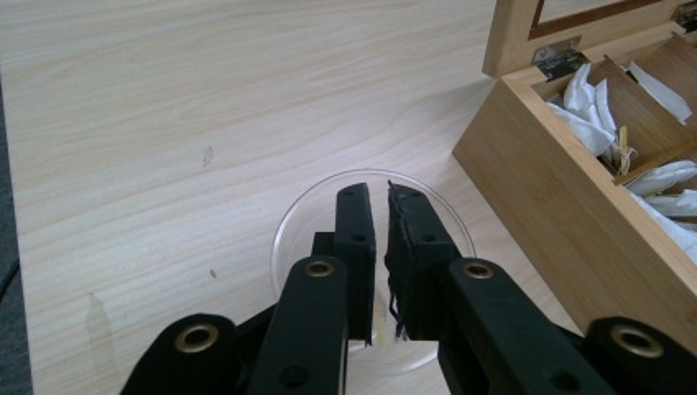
Operator: hey which is further back, pixel column 150, row 58 or pixel column 451, row 25
Robot: Pixel column 451, row 25.
Operator: Farther one, pixel column 633, row 227 or pixel column 153, row 246?
Robot: Pixel column 153, row 246.
Operator: If I drew a straight line from pixel column 633, row 227 to pixel column 664, row 247, how long would it be?
Robot: Around 0.6 inches.
Operator: What's the camera depth reading for pixel column 664, row 247?
Robot: Around 6.3 inches.
Operator: What's the camera's distance to pixel column 466, row 175?
Robot: Around 10.1 inches.
Operator: What is the depth value of pixel column 96, row 111?
Robot: Around 9.8 inches.
Operator: need distance pixel column 466, row 175 to pixel column 451, row 25
Robot: Around 6.8 inches.
